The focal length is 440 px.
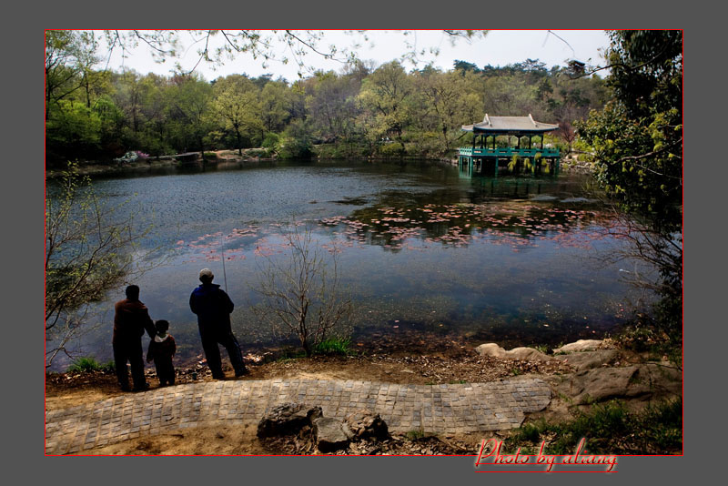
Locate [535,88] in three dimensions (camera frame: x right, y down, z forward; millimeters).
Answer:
(19541, -17572, 50500)

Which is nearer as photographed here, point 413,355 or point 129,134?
point 413,355

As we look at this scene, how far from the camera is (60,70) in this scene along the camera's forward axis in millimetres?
23219

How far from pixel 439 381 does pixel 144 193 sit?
22780 mm

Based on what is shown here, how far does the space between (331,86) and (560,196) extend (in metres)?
38.5

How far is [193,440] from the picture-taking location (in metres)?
4.07

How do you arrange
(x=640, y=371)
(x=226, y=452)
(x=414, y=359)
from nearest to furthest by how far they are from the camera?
(x=226, y=452) < (x=640, y=371) < (x=414, y=359)

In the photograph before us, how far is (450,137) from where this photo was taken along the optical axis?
151 ft

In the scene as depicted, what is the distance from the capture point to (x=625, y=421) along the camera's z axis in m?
3.98

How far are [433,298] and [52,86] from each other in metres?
18.0

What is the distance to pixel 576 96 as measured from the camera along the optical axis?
46.8 metres

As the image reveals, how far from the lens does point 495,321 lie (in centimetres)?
831

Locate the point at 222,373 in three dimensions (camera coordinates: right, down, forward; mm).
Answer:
(-1877, 1732, 5879)

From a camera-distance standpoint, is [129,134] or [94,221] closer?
[94,221]

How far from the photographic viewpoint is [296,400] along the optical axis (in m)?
4.79

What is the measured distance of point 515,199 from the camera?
72.8ft

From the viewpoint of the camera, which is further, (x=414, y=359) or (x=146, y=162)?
(x=146, y=162)

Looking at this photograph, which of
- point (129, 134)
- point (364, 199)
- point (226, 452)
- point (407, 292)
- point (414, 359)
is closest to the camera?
point (226, 452)

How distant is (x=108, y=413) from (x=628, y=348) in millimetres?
6601

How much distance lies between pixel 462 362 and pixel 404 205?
14.4 m

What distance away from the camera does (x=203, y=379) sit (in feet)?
19.8

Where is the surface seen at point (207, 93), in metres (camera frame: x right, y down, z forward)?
(-18.68, -17.92, 53.06)

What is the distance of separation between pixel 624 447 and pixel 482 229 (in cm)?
1242
